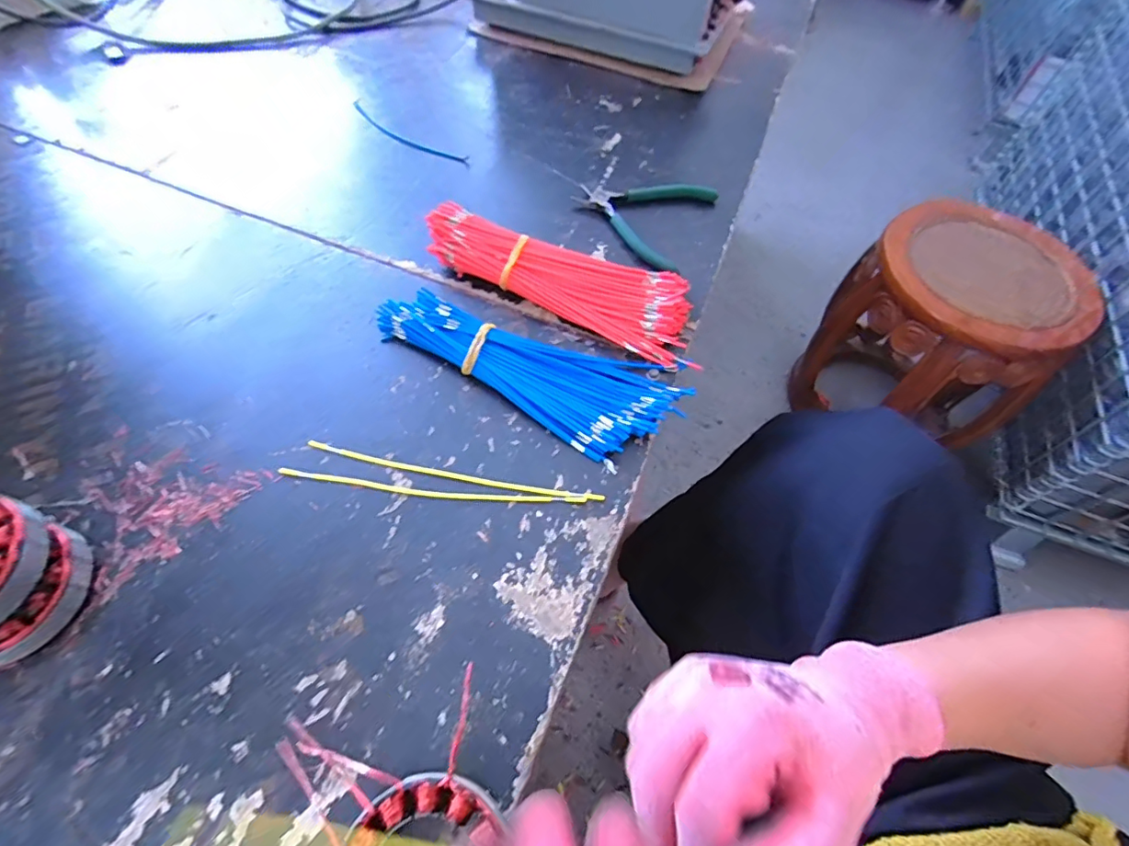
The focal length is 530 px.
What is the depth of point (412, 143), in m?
0.627
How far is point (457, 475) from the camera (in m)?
0.401
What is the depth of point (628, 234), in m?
0.550
